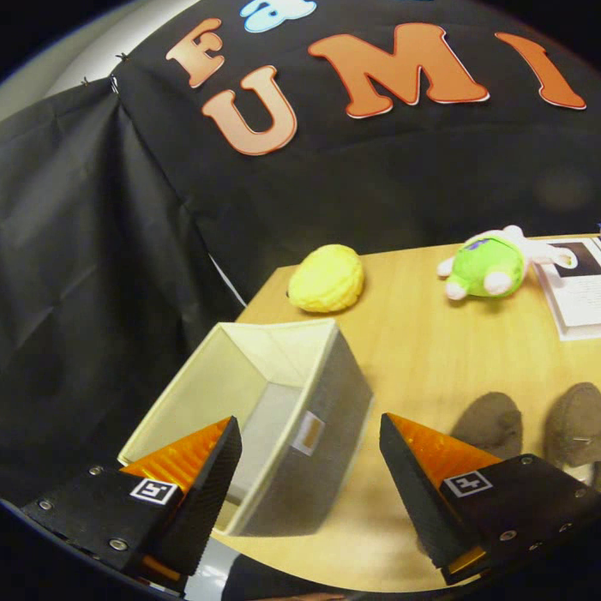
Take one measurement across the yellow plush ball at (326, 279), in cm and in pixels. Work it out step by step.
Real span ≈ 15.2 cm
Opposite edges: (288, 279), (364, 279)
Span in the image = 364 − 288 = 76 px
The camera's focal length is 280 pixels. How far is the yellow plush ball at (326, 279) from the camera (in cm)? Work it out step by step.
Distance = focal length × real span / span in the image = 280 × 15.2 / 76 = 56.0 cm
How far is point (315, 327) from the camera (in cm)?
29.2
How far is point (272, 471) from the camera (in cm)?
16.3
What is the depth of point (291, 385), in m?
0.424
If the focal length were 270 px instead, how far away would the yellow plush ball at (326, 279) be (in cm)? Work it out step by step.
Distance = focal length × real span / span in the image = 270 × 15.2 / 76 = 54.0 cm
